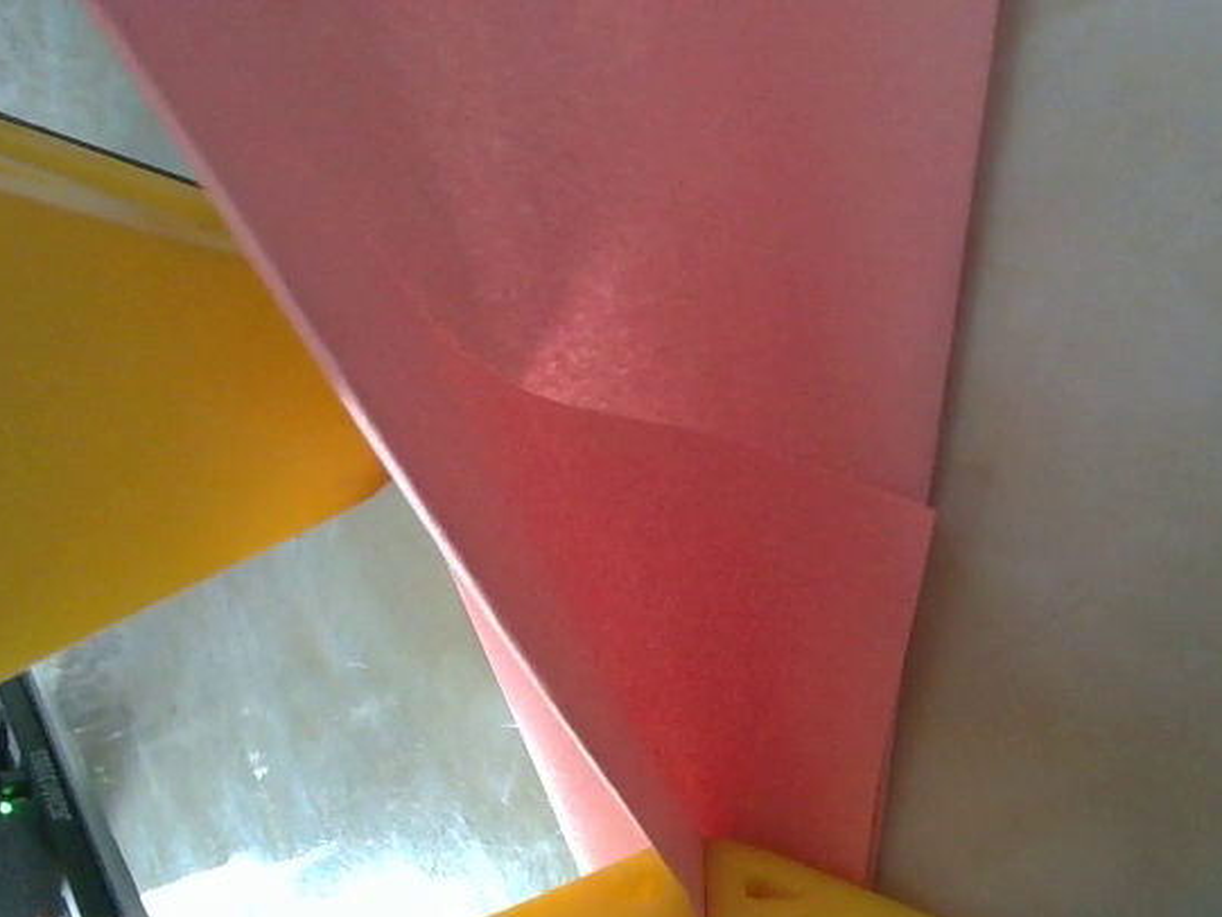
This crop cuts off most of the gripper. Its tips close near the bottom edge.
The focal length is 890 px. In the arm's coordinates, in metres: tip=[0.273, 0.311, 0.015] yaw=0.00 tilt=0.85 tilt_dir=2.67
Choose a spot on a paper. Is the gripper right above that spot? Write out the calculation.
Paper: pixel (617, 258)
Going straight down, the gripper lands at: (732, 874)
Error right in the picture ≈ -0.003 m
Error up in the picture ≈ 0.063 m
Picture right, in the arm's axes = (cos(yaw), sin(yaw)) = (cos(0.00), sin(0.00)) = (1.000, 0.000)
Picture up, in the arm's axes = (-sin(yaw), cos(yaw)) = (0.000, 1.000)
Move = error right × picture right + error up × picture up = -0.003 × (1.000, 0.000) + 0.063 × (0.000, 1.000) = (-0.003, 0.063) m
Goal = tip + move = (0.273, 0.311) + (-0.003, 0.063) = (0.270, 0.374) m
Distance to move = √((-0.003)² + 0.063²) = 0.063 m
Lined up (within 0.02 m)? 0.063 ≥ 0.02, so no
